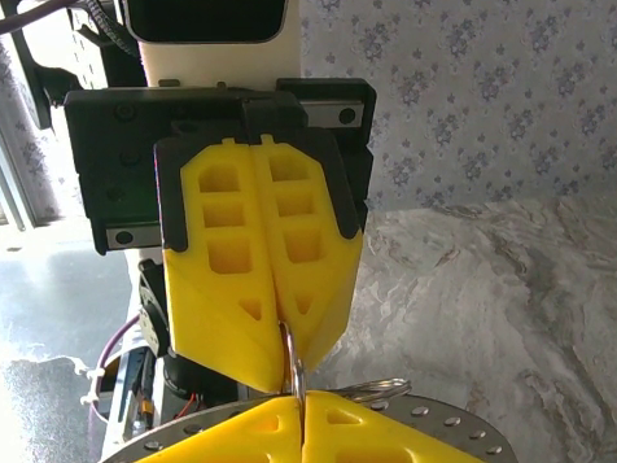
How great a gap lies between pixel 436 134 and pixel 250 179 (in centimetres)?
65.1

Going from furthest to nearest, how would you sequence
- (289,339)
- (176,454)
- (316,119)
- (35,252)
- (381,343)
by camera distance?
(35,252)
(381,343)
(316,119)
(289,339)
(176,454)

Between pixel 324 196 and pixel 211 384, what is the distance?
360 millimetres

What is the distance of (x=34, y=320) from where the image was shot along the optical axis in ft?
1.83

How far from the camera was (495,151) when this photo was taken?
0.78m

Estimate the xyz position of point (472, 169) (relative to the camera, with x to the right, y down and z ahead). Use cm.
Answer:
(25.3, -9.6, 78.7)

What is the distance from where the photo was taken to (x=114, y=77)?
25.8cm

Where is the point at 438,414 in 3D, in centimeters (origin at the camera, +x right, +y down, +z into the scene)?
(3.4, 4.7, 13.2)

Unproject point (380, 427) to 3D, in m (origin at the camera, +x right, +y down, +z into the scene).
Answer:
(0.011, 0.030, 0.078)

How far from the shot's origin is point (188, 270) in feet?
0.39

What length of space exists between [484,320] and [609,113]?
0.43m

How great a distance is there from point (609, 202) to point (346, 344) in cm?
48.7

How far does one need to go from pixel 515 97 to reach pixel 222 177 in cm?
69.2

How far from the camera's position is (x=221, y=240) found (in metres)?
0.12

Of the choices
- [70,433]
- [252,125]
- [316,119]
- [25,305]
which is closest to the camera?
[252,125]

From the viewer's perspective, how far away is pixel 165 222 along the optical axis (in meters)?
0.12

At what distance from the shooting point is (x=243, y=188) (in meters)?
0.13

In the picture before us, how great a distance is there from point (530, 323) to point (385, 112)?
336mm

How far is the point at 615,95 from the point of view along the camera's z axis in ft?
2.46

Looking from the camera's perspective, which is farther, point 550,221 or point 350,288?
point 550,221

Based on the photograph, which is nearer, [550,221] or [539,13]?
[539,13]

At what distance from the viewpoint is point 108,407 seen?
47.4cm

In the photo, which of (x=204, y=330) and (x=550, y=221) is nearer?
(x=204, y=330)
